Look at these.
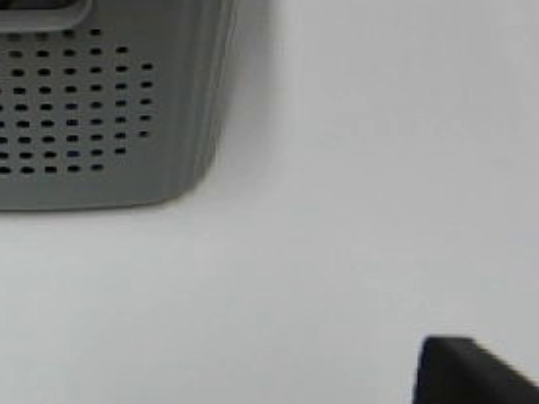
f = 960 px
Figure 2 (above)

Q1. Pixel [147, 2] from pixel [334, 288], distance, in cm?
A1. approximately 16.4 centimetres

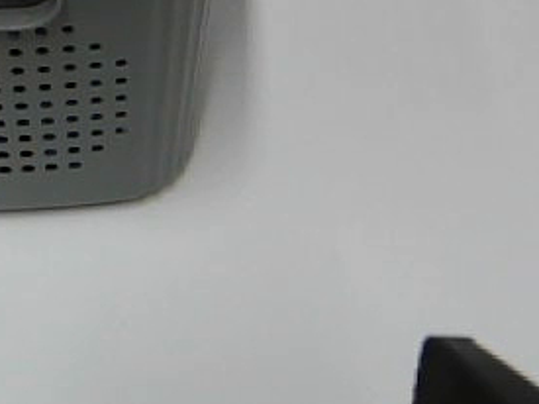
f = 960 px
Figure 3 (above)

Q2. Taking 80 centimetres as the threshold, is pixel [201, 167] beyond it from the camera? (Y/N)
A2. N

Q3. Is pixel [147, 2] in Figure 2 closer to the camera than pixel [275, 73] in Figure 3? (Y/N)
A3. Y

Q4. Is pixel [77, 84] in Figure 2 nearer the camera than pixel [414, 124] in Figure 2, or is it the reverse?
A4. pixel [77, 84] in Figure 2

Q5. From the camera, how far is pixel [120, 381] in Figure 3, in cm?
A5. approximately 39.9 centimetres

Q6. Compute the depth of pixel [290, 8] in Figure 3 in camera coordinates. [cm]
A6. approximately 56.2 centimetres

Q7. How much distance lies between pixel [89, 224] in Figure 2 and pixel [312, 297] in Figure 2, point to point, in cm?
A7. approximately 10.8 centimetres

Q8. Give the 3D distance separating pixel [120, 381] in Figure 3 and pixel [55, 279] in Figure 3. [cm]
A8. approximately 5.8 centimetres

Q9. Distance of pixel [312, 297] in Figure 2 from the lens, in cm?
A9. approximately 44.0 centimetres

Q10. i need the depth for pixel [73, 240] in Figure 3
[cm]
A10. approximately 44.0 centimetres

